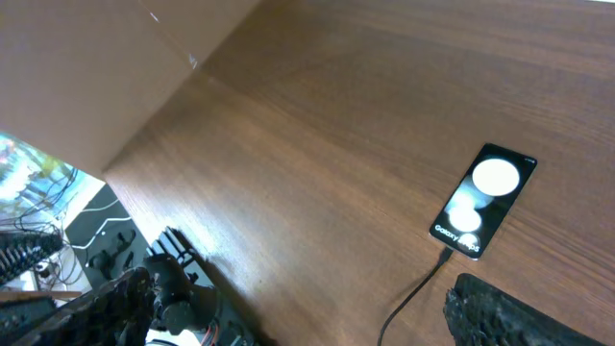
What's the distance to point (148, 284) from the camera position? About 0.094 metres.
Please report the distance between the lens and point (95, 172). About 0.816 metres.
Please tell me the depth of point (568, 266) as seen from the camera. About 0.358 metres.
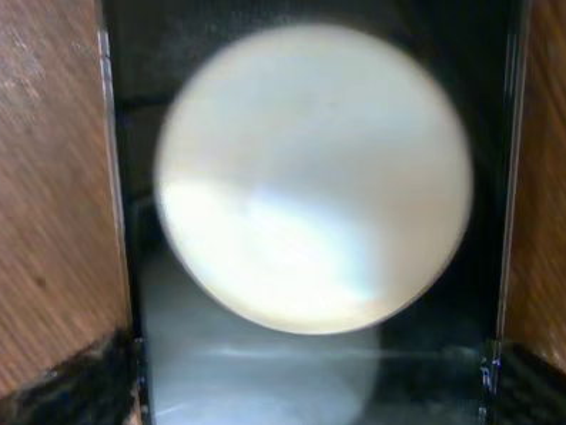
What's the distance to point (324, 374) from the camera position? About 0.095 metres.
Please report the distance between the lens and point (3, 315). About 0.108 metres.
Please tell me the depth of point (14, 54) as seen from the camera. About 0.094 metres.
